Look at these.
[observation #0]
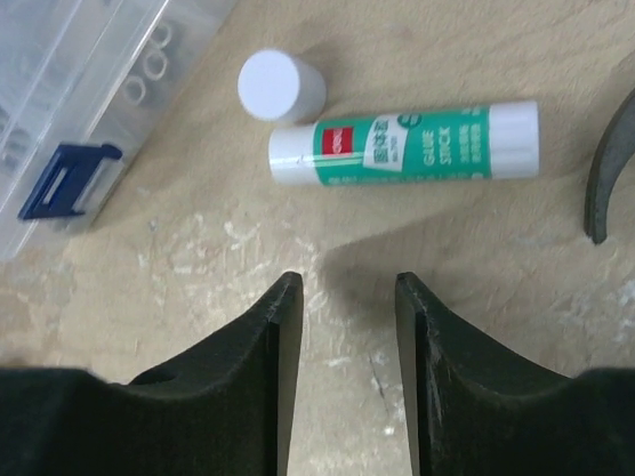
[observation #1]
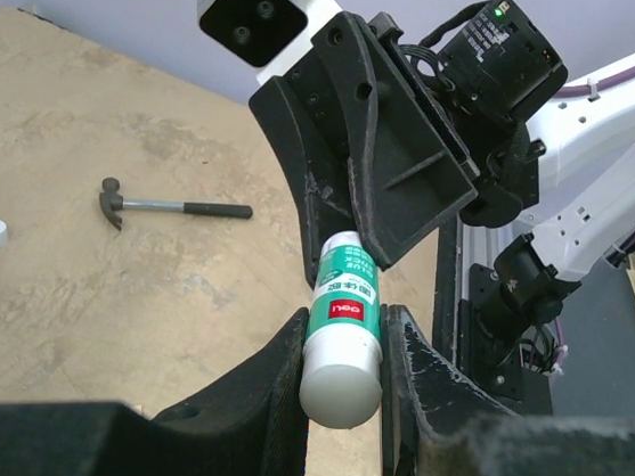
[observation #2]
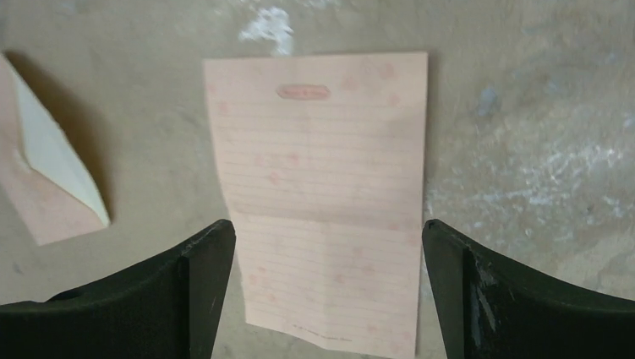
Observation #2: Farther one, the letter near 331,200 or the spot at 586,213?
letter near 331,200

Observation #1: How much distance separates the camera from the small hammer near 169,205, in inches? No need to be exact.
23

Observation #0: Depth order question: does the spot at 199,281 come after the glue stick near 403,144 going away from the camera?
yes

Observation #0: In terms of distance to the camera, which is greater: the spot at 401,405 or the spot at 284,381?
spot at 401,405

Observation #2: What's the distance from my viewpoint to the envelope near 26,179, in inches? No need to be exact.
14

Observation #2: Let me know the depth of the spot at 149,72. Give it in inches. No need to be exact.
10

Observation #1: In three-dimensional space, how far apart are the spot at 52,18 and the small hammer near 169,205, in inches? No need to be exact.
18

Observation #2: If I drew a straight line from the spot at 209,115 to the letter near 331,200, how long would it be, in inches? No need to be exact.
4

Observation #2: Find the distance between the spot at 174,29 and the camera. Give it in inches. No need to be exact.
9

